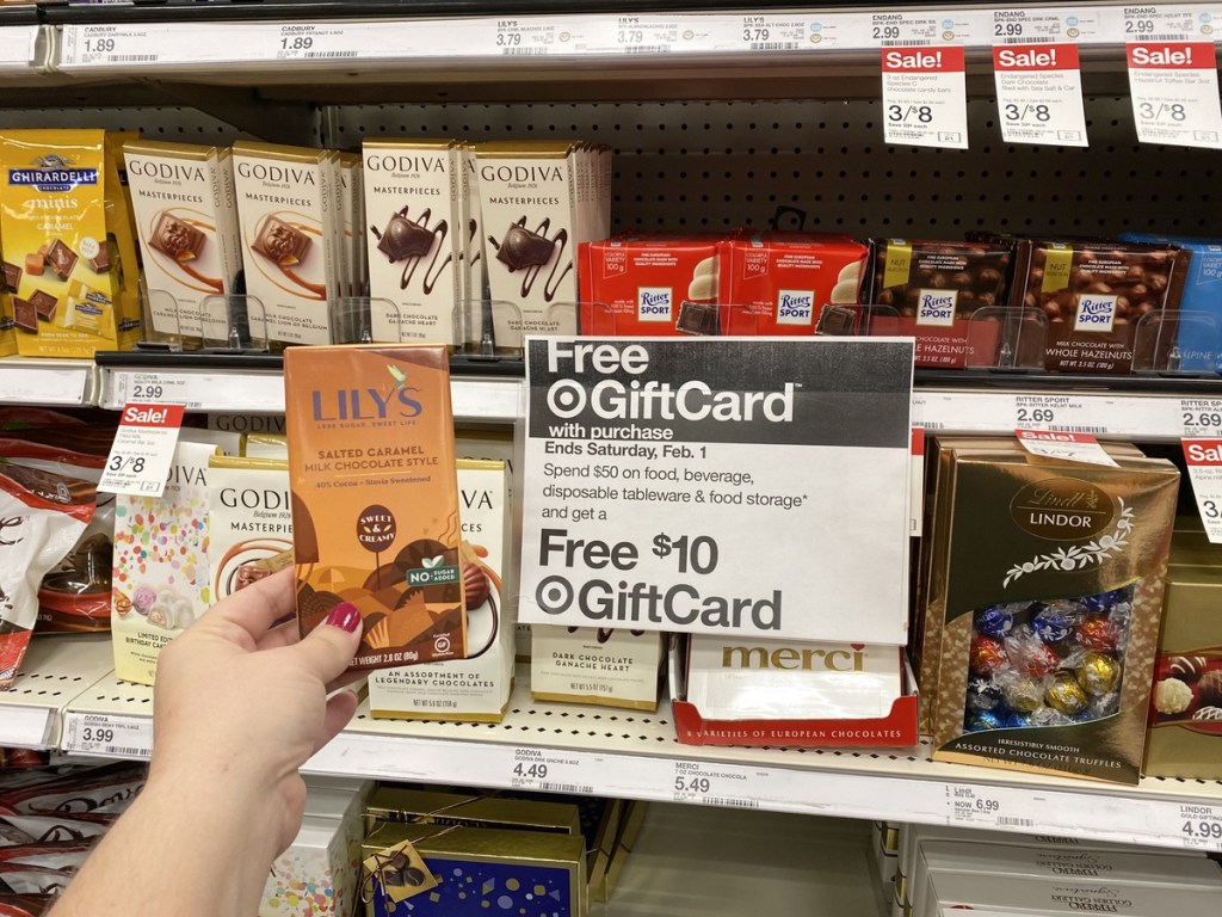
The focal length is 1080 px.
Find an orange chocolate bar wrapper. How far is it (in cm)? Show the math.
Position in the image: (375, 497)
Opposite edges: (356, 348), (400, 663)
Size in the image = sqrt((400 - 356)^2 + (663 - 348)^2) = 318 px
Real size ≈ 16.5 cm
Depth = focal length * real size / size in the image = 1080 * 16.5 / 318 = 56.0 cm
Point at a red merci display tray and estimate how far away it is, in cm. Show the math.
Position in the image: (794, 728)
Opposite edges: (673, 714), (915, 728)
Size in the image = sqrt((915 - 673)^2 + (728 - 714)^2) = 242 px
Real size ≈ 15.3 cm
Depth = focal length * real size / size in the image = 1080 * 15.3 / 242 = 68.3 cm
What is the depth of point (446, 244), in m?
0.708
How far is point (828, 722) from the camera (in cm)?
67.9
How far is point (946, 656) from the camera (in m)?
0.665
